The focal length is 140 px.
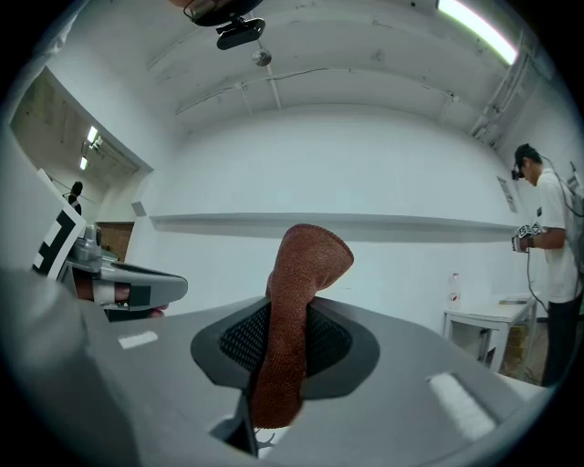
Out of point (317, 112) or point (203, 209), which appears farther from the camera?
point (317, 112)

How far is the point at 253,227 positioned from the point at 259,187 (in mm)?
327

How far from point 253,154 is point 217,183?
1.419ft

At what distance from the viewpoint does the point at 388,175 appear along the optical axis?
88.4 centimetres

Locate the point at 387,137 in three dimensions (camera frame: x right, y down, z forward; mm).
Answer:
(912, -884, 1010)

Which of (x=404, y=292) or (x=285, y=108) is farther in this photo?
(x=285, y=108)

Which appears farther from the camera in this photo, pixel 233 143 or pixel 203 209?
pixel 233 143

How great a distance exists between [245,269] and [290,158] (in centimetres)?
97.7

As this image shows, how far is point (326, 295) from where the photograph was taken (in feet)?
2.785

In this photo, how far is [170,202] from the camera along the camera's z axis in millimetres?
1224

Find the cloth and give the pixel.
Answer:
(306, 259)

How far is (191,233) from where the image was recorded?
1207mm

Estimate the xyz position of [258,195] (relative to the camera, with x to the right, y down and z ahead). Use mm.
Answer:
(-252, -260, 1015)

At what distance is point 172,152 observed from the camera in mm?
1506

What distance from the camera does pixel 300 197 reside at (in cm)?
94.6

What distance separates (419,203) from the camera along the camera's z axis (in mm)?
772

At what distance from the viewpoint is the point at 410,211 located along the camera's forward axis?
772 millimetres

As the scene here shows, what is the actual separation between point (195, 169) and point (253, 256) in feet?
4.058

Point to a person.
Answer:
(551, 263)
